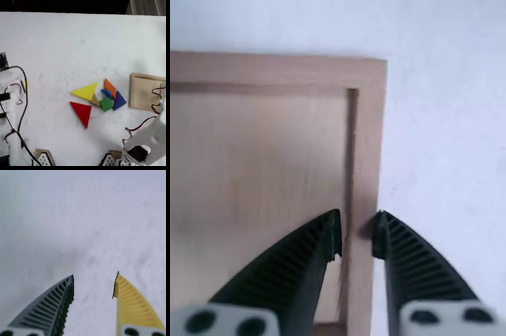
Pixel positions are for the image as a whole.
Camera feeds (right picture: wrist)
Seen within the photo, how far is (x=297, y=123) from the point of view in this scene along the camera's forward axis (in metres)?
0.131

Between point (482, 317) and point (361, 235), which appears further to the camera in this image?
point (361, 235)

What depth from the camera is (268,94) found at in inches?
5.00

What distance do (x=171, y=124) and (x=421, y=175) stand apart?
11.1 centimetres

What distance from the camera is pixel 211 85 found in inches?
4.93

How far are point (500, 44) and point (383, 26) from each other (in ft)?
0.168

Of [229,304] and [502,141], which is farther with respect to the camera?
[502,141]

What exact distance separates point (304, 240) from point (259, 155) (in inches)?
1.73

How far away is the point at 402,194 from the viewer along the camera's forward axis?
0.152m

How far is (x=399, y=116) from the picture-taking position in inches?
5.60

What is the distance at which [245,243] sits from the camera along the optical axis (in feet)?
0.474

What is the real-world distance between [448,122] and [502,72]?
3.1 centimetres

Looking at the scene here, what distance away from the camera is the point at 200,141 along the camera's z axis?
13.2 centimetres

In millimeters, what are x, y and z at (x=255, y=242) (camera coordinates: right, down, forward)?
(-37, 33, 144)

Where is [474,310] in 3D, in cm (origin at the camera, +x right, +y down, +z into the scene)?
(3.2, 3.4, 7.6)

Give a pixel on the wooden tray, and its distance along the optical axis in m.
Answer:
(233,155), 0.134 m

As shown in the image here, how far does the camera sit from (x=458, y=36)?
13.3 centimetres

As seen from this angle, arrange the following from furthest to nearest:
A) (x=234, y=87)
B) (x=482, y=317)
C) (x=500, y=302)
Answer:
(x=500, y=302)
(x=234, y=87)
(x=482, y=317)
